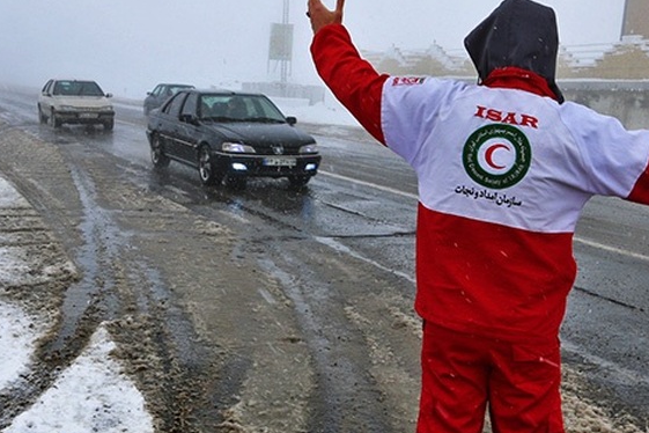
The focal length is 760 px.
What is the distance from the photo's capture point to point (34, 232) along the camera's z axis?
8465 millimetres

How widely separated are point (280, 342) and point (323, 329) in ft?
1.41

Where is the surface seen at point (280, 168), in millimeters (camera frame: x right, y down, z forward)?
(-689, -721, 11772)

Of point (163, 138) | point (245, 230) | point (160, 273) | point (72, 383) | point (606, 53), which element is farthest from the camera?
point (606, 53)

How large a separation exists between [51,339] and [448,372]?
3.44 m

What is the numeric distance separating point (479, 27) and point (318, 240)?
19.5 feet

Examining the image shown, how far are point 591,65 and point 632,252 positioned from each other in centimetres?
2409

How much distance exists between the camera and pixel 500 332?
7.88 feet

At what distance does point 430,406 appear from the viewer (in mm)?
2548

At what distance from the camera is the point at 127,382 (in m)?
4.39

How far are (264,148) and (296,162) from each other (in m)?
0.55

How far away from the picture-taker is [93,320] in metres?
5.50

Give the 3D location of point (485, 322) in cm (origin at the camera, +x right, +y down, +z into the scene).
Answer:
(51, 34, 241)

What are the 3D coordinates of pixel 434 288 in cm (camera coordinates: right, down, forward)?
(37, 25, 254)

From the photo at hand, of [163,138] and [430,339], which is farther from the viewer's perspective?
[163,138]

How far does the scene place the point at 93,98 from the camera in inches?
861

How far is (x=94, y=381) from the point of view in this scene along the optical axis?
4368 mm

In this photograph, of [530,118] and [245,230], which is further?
[245,230]

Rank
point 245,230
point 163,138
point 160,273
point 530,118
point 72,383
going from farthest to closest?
1. point 163,138
2. point 245,230
3. point 160,273
4. point 72,383
5. point 530,118

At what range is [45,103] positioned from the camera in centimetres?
2242

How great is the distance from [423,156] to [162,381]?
8.36 ft

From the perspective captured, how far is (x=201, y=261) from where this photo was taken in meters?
7.39

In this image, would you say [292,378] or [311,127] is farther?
[311,127]
